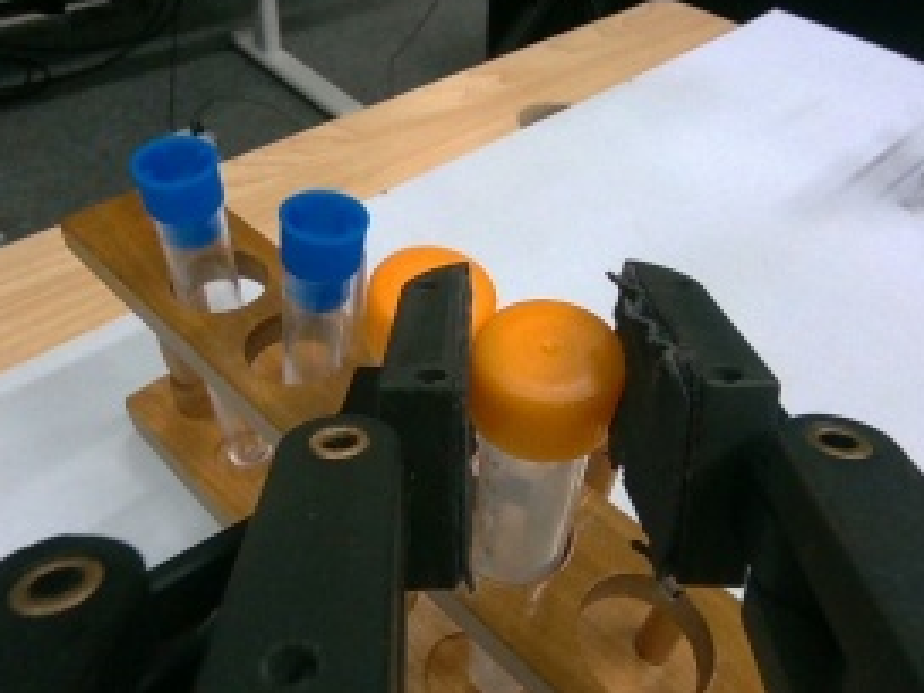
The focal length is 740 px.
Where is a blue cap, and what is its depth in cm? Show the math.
Location: (178, 157)
Opposite edges: (168, 136), (189, 242)
Apparent size = sqrt((189 - 168)^2 + (242 - 136)^2) = 108 px
Physical size ≈ 2.2 cm
Distance = focal length * physical size / apparent size = 740 * 2.2 / 108 = 15.1 cm
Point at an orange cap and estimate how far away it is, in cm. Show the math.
Location: (548, 361)
Opposite edges: (540, 461), (553, 305)
Apparent size = sqrt((553 - 540)^2 + (461 - 305)^2) = 157 px
Physical size ≈ 2.0 cm
Distance = focal length * physical size / apparent size = 740 * 2.0 / 157 = 9.4 cm
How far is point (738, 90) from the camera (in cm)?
46.8
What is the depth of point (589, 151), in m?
0.398
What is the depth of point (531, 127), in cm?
41.1
